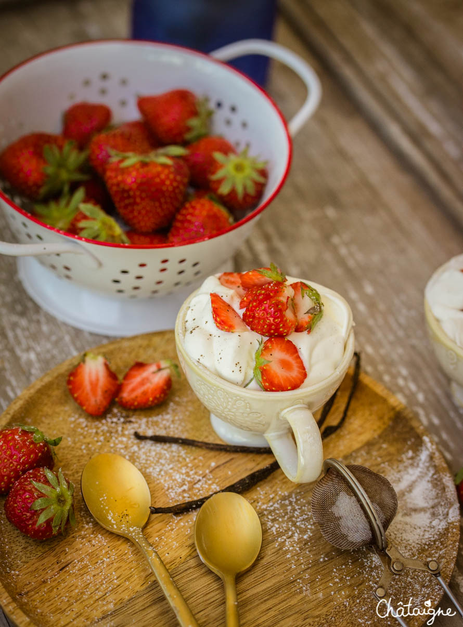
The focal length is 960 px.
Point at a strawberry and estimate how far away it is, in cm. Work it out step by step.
Location: (148, 186)
Opposite edges: (127, 222), (172, 146)
Size in the image = sqrt((172 - 127)^2 + (222 - 146)^2) = 88 px
Physical size ≈ 5.5 cm
Depth = focal length * physical size / size in the image = 960 * 5.5 / 88 = 60.0 cm
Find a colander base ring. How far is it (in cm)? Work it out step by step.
Location: (100, 304)
Opposite edges: (24, 289), (173, 319)
Size in the image = sqrt((173 - 24)^2 + (319 - 289)^2) = 152 px
Physical size ≈ 9.8 cm
Depth = focal length * physical size / size in the image = 960 * 9.8 / 152 = 61.9 cm
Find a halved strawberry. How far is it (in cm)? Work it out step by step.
Location: (146, 384)
Opposite edges: (119, 404), (176, 364)
Size in the image = sqrt((176 - 119)^2 + (404 - 364)^2) = 70 px
Physical size ≈ 4.0 cm
Depth = focal length * physical size / size in the image = 960 * 4.0 / 70 = 54.9 cm
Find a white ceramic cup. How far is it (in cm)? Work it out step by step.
Location: (267, 407)
Opposite edges: (177, 350), (322, 444)
Size in the image = sqrt((322 - 177)^2 + (444 - 350)^2) = 173 px
Physical size ≈ 8.8 cm
Depth = focal length * physical size / size in the image = 960 * 8.8 / 173 = 48.8 cm
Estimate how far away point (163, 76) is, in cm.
68.5
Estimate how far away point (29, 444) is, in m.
0.504
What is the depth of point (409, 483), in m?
0.535
